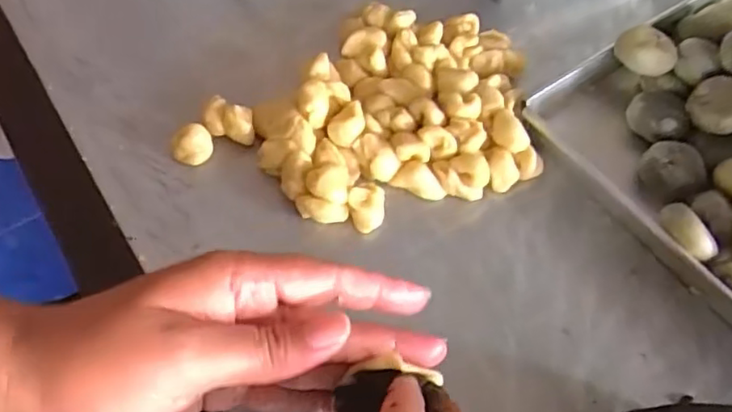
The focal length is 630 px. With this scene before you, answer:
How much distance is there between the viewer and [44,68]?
17.08 inches

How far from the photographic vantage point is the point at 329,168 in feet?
1.255

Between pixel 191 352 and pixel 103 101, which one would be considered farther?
pixel 103 101

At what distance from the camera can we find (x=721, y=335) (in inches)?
14.38

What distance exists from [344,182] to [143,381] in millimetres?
189

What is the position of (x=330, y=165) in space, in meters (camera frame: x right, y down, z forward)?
(-0.022, -0.025, 0.386)

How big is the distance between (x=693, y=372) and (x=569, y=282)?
8.3 cm

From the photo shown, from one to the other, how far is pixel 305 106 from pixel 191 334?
202 millimetres

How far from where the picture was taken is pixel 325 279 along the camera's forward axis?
26.4 centimetres

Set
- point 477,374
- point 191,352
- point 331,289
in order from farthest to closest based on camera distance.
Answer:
point 477,374 → point 331,289 → point 191,352

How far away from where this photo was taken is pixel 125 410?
0.223 metres

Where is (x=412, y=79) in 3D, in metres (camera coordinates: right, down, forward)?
(0.031, -0.086, 0.426)

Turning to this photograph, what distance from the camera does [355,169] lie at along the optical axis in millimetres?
408

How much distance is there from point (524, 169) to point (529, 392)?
0.477 ft

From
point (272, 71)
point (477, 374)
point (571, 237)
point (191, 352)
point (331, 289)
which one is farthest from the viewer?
point (272, 71)

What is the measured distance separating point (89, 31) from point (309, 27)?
0.530ft

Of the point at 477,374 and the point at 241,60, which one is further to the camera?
the point at 241,60

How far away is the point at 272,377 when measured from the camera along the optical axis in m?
0.244

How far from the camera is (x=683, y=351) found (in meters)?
0.363

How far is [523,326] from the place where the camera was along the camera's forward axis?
360mm

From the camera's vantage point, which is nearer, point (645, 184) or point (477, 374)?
point (477, 374)

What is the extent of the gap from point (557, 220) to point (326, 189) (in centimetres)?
15.1

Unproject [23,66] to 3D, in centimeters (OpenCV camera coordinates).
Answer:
(-23.6, -9.6, 43.3)
